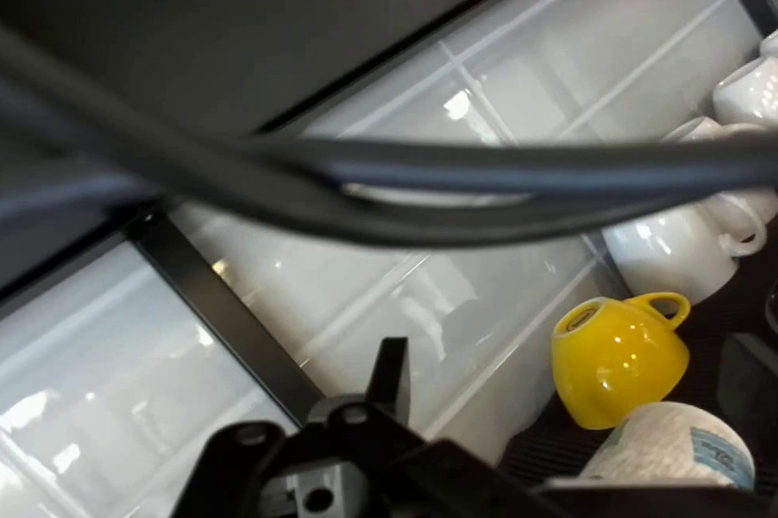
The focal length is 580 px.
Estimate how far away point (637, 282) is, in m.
0.47
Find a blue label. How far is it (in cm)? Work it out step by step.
Location: (716, 454)
Edges: (691, 439), (752, 475)
Apparent size = √((752 - 691)² + (475 - 439)²) = 71 px
Physical size ≈ 2.8 cm
Depth = focal length × physical size / apparent size = 580 × 2.8 / 71 = 22.9 cm
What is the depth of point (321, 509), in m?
0.12
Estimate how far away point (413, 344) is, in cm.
42.6
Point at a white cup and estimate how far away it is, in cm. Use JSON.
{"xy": [765, 96], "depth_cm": 52.2}
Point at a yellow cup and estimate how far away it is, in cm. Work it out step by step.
Location: (618, 348)
Edges: (553, 367), (688, 355)
Apparent size = √((688 - 553)² + (367 - 355)²) = 136 px
Physical size ≈ 8.8 cm
Depth = focal length × physical size / apparent size = 580 × 8.8 / 136 = 37.5 cm
